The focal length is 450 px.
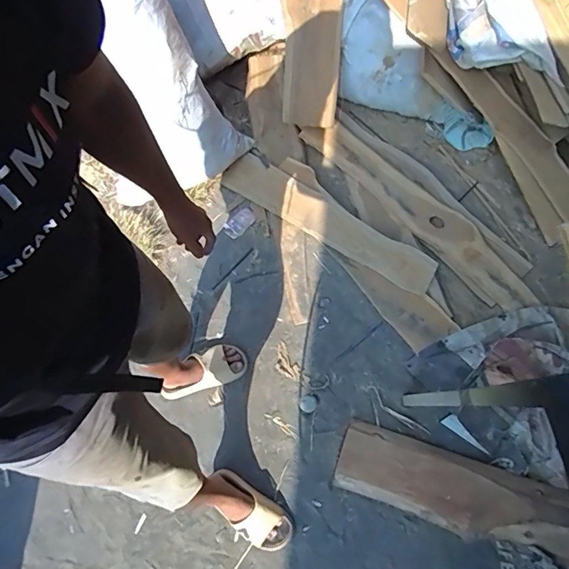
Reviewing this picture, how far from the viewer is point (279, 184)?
1544 millimetres

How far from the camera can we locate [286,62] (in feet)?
5.272

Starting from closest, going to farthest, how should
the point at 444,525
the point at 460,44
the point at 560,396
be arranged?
the point at 560,396
the point at 444,525
the point at 460,44

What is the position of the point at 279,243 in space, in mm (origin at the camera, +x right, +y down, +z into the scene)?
(-13, -134, 1482)

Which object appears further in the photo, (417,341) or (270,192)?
(270,192)

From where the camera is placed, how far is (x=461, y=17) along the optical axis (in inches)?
51.65

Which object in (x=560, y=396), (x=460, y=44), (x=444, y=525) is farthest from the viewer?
(x=460, y=44)

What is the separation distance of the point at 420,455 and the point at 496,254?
69.2 centimetres

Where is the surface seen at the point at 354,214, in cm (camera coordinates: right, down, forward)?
(23.8, -23.4, 149.4)

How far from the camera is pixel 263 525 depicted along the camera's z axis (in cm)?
116.8

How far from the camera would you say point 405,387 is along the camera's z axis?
1.320 meters

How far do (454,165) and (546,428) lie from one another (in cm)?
91.3

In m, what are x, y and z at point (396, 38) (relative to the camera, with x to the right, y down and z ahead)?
(0.362, -0.789, 1.426)

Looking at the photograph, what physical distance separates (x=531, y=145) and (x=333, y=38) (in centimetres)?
75.5

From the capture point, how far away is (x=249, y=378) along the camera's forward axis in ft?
4.433

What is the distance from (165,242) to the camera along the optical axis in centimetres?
150.9

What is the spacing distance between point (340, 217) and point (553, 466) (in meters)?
0.975

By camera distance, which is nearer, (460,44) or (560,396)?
(560,396)

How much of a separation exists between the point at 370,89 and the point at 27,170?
1.478m

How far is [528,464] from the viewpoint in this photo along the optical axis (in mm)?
1207

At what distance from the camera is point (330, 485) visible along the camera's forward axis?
1.222m

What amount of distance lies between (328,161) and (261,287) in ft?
1.652

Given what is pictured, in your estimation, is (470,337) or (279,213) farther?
(279,213)
